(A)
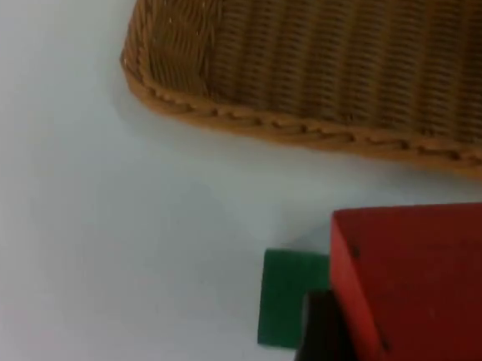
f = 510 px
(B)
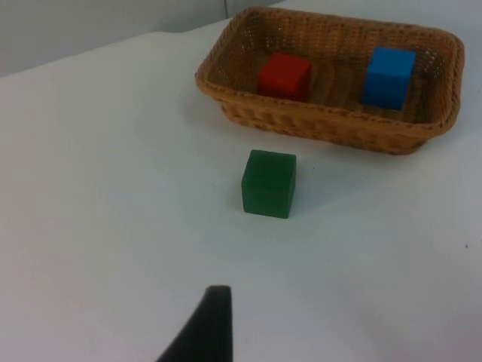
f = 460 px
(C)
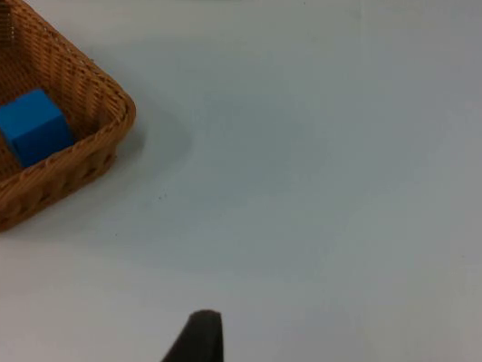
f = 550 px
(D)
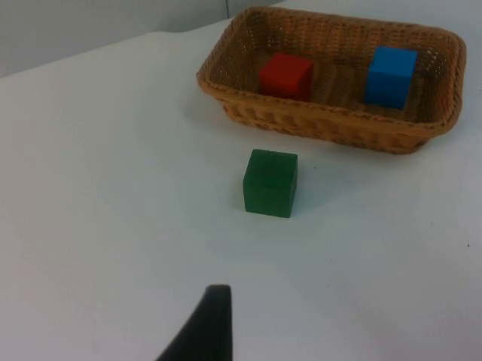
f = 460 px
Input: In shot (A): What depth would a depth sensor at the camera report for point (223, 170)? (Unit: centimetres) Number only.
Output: 33.5
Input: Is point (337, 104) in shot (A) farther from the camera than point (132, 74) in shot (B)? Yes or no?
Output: No
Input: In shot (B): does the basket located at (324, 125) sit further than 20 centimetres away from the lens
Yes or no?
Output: Yes
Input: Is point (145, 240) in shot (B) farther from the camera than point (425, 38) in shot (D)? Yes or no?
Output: No
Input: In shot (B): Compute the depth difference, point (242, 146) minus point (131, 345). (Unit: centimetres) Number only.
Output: 15.1
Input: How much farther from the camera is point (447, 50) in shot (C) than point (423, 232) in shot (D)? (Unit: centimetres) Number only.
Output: 16.7
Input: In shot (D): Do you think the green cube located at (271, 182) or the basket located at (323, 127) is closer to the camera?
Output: green cube
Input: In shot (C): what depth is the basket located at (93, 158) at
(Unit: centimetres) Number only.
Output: 49.1
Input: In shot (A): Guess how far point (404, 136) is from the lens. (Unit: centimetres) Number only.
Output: 26.0
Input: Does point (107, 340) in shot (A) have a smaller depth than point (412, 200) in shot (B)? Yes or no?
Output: Yes
